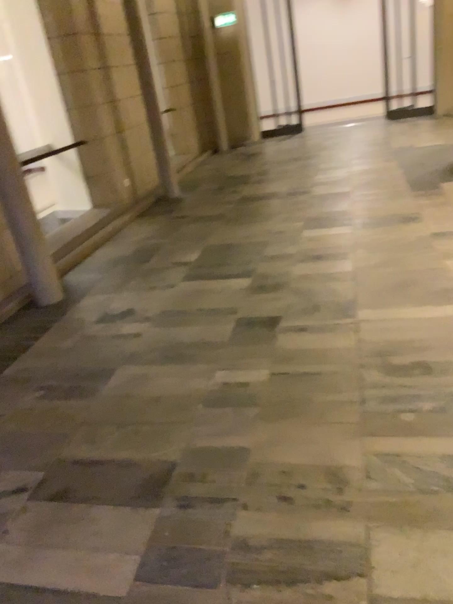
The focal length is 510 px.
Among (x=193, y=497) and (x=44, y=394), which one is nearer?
(x=193, y=497)

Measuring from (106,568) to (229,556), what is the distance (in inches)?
16.6

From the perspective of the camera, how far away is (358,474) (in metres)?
1.92

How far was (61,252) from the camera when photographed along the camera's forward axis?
4.89 metres

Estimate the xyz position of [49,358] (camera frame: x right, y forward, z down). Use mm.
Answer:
(-1102, 3168, 396)

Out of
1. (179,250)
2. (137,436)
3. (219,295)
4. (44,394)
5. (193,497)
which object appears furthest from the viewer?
(179,250)

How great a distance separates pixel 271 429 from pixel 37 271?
2.47 meters

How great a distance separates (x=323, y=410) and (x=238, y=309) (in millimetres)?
1236

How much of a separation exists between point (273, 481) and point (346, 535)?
0.36 metres

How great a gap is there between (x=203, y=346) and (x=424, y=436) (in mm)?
1368

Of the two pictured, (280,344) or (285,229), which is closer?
(280,344)

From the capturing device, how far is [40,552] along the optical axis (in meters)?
1.82

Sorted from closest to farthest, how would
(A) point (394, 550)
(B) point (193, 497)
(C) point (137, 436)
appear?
(A) point (394, 550) → (B) point (193, 497) → (C) point (137, 436)

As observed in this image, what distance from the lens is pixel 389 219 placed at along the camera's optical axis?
462 centimetres

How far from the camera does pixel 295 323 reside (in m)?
3.10

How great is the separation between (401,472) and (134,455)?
43.7 inches

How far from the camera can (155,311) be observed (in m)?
3.57

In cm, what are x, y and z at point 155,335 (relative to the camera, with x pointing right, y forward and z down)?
(-45, 323, 25)

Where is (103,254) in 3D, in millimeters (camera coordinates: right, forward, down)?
(-1194, 4965, -399)

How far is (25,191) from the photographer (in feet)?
12.6

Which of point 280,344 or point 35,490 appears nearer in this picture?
point 35,490

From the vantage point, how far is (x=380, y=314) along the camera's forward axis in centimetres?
304

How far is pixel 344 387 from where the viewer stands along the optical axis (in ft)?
7.99
